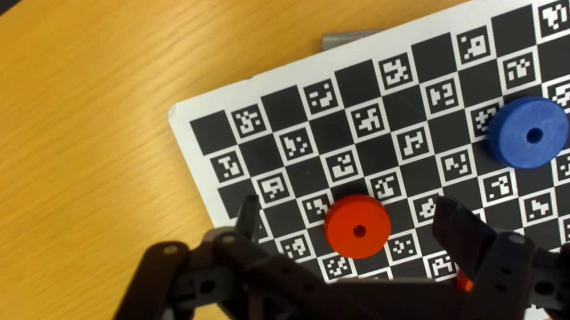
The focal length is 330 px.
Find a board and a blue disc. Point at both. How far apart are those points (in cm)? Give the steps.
Board: at (361, 120), depth ~ 17.3 cm
Blue disc: at (527, 136), depth ~ 17.2 cm
Gap across the image ~ 8.8 cm
Depth gap = 17.3 - 17.2 = 0.1 cm
Distance = sqrt(gap across the image**2 + depth gap**2) = sqrt(8.8**2 + 0.1**2) = 8.8 cm
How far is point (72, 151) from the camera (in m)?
0.198
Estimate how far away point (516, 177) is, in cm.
18.2
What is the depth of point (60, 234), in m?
0.210
